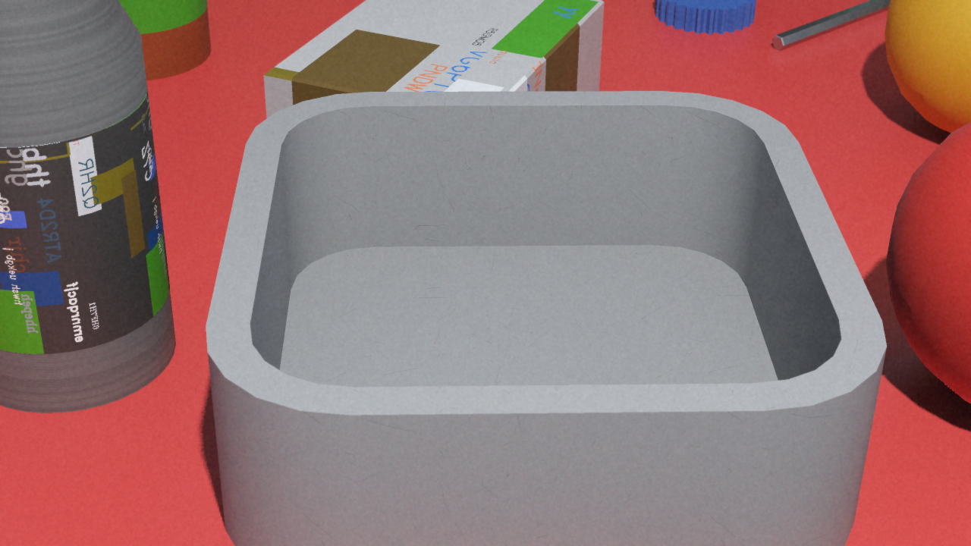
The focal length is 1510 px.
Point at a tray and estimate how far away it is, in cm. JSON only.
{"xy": [537, 296], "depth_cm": 35.0}
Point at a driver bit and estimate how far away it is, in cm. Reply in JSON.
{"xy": [829, 23], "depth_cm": 49.1}
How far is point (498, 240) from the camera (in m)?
0.368
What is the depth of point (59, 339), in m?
0.305
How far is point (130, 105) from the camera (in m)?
0.294
